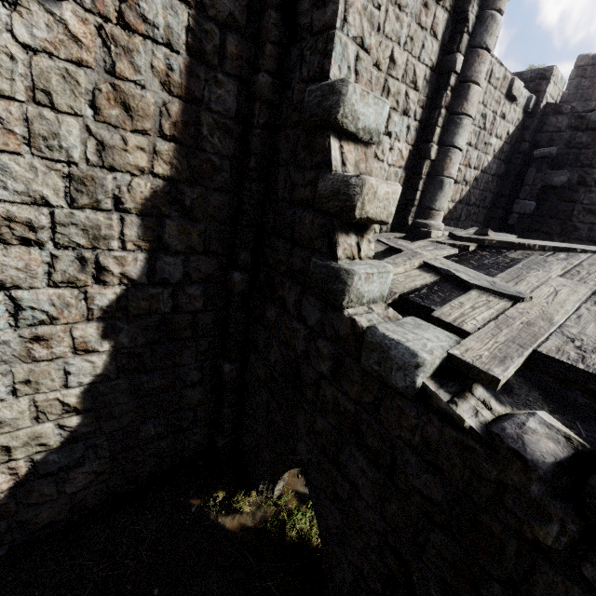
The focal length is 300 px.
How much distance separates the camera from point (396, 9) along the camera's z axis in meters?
5.07

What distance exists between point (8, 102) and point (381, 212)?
3.83 m

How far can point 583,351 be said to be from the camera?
111 inches

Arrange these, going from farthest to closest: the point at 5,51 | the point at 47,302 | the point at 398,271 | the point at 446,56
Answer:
the point at 446,56, the point at 398,271, the point at 47,302, the point at 5,51

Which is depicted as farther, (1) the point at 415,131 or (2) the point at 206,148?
(1) the point at 415,131

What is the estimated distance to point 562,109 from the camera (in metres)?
8.69

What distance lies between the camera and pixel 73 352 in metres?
3.88

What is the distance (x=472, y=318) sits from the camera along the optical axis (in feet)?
11.0

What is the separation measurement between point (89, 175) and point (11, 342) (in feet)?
6.98

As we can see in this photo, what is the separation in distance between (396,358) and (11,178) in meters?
4.18

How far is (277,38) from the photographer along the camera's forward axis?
3.79m

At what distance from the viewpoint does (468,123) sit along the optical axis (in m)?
6.45

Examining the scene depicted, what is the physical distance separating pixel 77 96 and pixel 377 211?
11.1ft

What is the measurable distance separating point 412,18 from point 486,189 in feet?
18.9

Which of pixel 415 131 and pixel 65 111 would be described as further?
pixel 415 131

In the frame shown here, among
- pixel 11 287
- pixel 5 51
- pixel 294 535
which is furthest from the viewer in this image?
pixel 294 535

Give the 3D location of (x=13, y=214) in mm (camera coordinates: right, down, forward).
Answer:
(-2944, -863, 3084)

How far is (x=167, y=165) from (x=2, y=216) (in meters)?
1.77

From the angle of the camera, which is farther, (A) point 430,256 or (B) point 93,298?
(A) point 430,256

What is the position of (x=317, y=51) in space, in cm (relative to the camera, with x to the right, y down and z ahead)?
(22, -286, 346)

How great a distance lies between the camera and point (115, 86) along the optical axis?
127 inches

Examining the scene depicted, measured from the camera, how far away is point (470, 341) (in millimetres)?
2932

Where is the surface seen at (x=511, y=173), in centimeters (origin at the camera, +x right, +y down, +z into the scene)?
(681, -396, 949)
